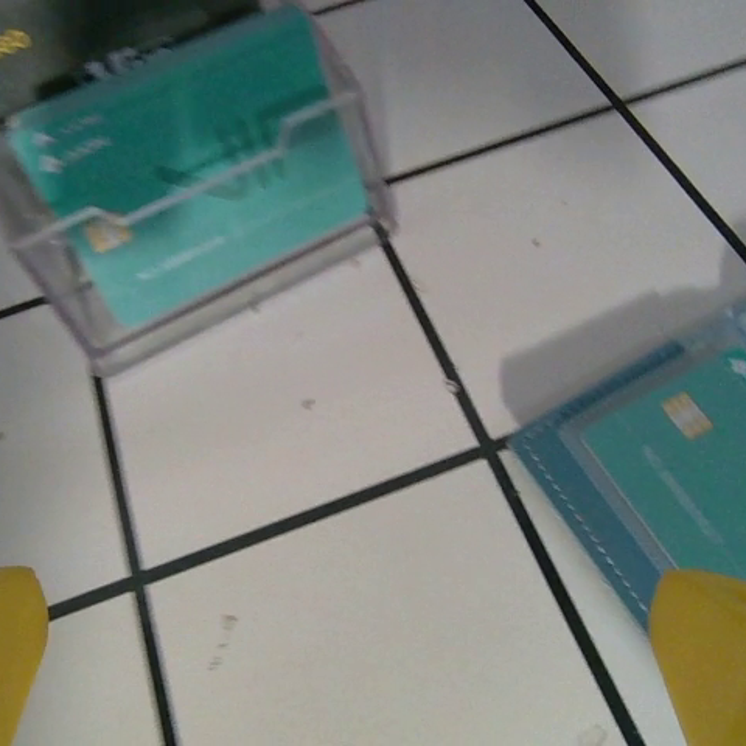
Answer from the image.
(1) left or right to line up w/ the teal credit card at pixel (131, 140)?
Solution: I'd say left.
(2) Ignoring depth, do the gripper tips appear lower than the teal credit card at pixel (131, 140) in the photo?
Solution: Yes.
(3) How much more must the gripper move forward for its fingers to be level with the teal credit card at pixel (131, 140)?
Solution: Around 0.108 m to go.
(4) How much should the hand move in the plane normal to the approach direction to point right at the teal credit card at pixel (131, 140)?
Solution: Shift 0.058 m to the left and 0.056 m up.
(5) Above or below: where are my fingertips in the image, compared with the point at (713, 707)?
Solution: The fingertips appear above the point at (713, 707) in the image.
